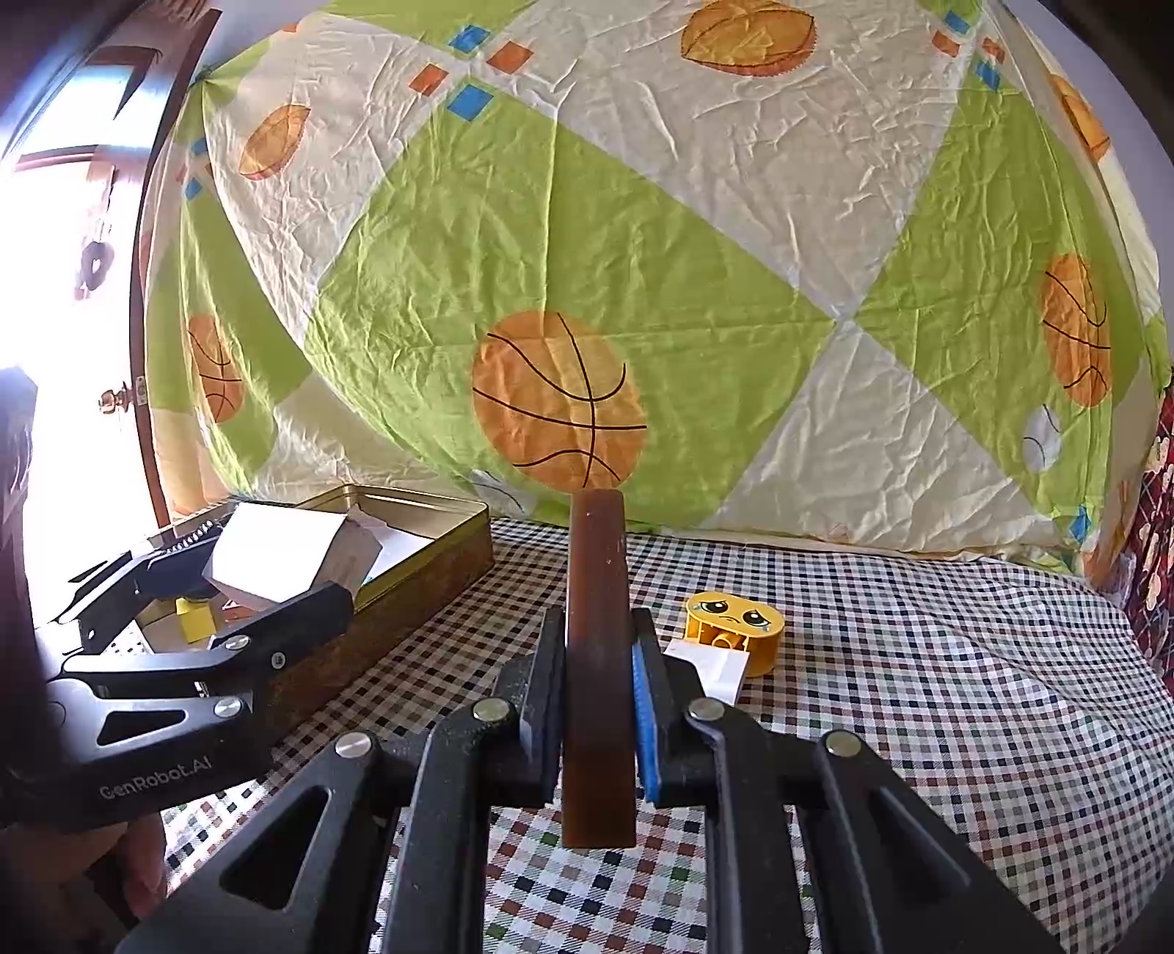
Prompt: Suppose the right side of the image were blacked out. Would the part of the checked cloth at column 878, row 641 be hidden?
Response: yes

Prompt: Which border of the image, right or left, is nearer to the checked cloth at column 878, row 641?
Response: right

